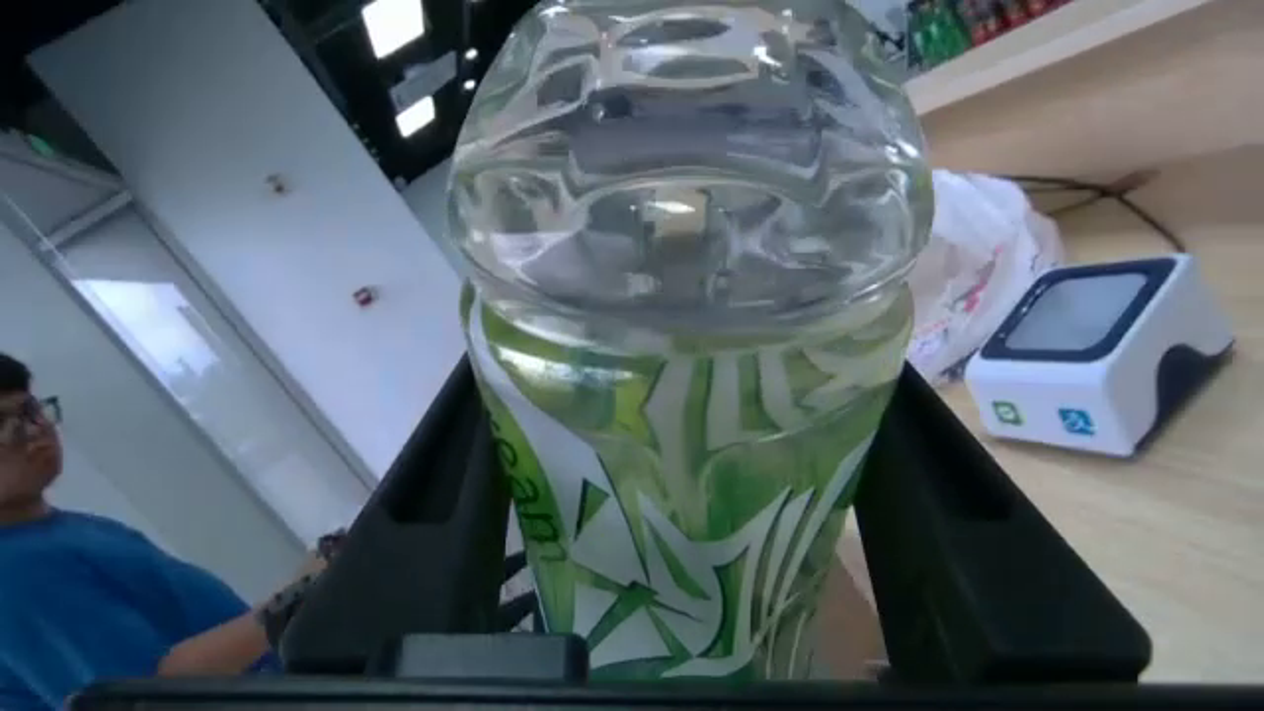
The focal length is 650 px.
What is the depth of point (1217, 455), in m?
0.32
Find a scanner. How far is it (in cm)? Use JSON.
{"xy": [1097, 356], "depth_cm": 34.8}
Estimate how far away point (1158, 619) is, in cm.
27.8
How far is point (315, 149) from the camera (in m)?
3.27
